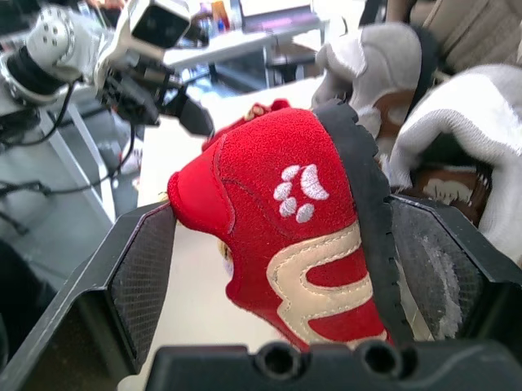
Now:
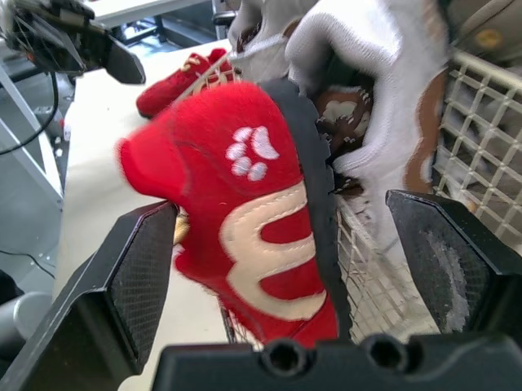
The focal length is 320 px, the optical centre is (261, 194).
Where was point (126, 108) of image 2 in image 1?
[190, 152]
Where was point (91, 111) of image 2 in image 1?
[159, 154]
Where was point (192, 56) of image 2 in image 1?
[255, 106]
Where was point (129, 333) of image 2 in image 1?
on the gripper
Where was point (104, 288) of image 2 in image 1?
on the gripper
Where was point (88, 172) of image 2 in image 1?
hidden
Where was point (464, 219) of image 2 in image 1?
on the gripper
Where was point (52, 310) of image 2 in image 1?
on the gripper
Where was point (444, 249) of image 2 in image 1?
on the gripper
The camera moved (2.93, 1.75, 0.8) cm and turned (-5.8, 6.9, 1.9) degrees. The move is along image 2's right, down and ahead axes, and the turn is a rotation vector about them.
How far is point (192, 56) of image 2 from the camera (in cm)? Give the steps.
Match in image 1: (255, 106)
Lens distortion: small
With the camera's turn undone = (255, 106) rotated by (5.8, -6.9, -1.9) degrees = (212, 70)
Disparity in x = 212 - 192 = 20 px
Pixels from centre = 212 - 261 = -49 px
Depth = (focal length * move right - pixels from centre * move ahead) / disparity = (320 * 2.93 - (-49) * 0.8) / 20 = (937.6 - (-39.2)) / 20 = 976.8 / 20 = 48.8 cm
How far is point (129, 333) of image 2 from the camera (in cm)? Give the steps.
Match in image 1: it moves with the camera, so can't triangulate
Estimated depth ≈ 6.6 cm
